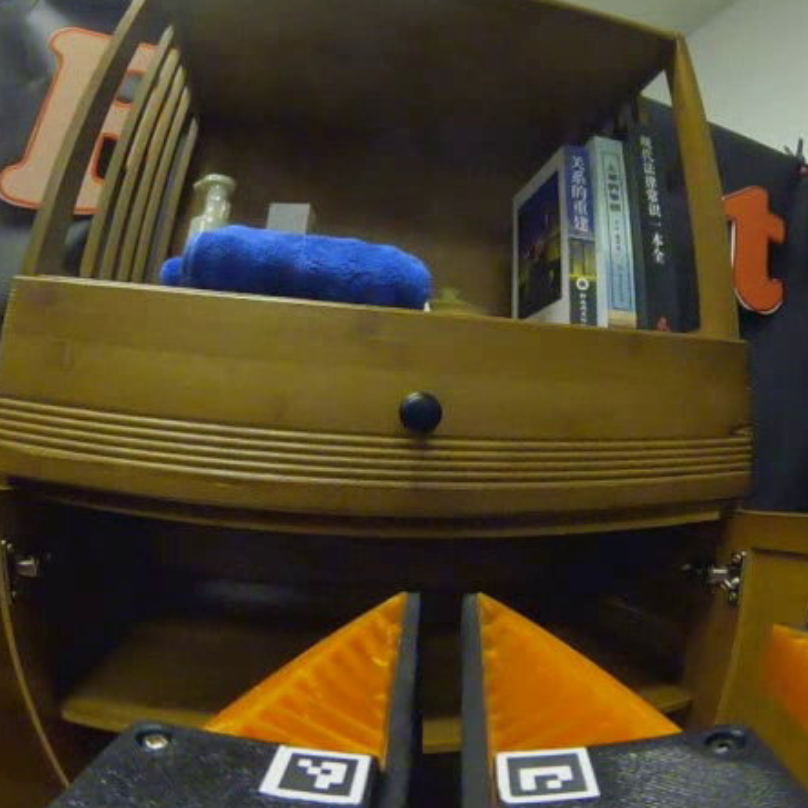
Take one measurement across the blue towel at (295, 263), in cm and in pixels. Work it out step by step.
Real span: about 17.9 cm
Opposite edges: (183, 253), (429, 277)
Span in the image = sqrt((429 - 183)^2 + (277 - 253)^2) = 247 px
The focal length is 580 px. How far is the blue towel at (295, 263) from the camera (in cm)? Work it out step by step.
Distance from the camera = focal length * real span / span in the image = 580 * 17.9 / 247 = 42.0 cm
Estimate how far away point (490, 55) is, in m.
0.63
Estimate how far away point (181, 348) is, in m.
0.32
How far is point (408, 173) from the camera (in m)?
0.80
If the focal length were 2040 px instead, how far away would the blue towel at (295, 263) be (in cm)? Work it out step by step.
Distance from the camera = focal length * real span / span in the image = 2040 * 17.9 / 247 = 147.8 cm
